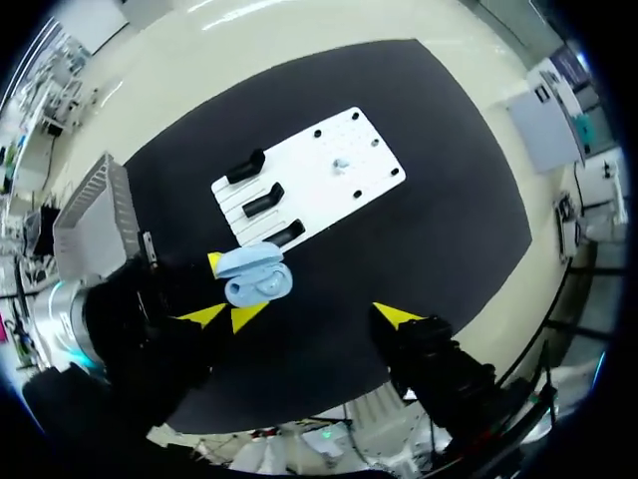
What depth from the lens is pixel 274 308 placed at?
31.8 cm

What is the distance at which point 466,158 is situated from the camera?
0.34 m

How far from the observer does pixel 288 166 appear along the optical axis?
1.070 feet

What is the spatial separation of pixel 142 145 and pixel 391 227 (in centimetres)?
54.5

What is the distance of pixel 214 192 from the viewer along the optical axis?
321mm

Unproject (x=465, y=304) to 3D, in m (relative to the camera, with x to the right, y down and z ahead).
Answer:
(0.322, 0.146, 0.323)

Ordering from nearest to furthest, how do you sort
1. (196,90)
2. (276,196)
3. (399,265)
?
(276,196), (399,265), (196,90)

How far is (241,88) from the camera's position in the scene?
0.34 m

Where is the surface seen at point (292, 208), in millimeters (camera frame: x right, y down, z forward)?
(-22, -39, 323)

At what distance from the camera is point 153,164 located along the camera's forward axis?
330 mm

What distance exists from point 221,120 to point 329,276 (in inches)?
13.53

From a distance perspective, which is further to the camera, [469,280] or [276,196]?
[469,280]

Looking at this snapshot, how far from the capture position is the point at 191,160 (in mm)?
330

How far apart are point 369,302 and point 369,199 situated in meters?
0.17

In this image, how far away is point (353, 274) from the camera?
1.060 feet

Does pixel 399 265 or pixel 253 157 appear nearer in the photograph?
pixel 253 157

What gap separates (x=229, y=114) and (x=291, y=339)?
42.0 cm

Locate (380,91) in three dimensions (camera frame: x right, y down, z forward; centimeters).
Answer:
(15.0, -29.1, 34.2)

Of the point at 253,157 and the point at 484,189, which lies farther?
the point at 484,189

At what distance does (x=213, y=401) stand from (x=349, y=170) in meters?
0.53

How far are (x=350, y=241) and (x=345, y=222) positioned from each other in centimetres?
3.2

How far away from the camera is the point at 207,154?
1.085ft

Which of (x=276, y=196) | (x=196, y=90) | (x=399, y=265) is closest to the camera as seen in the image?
(x=276, y=196)
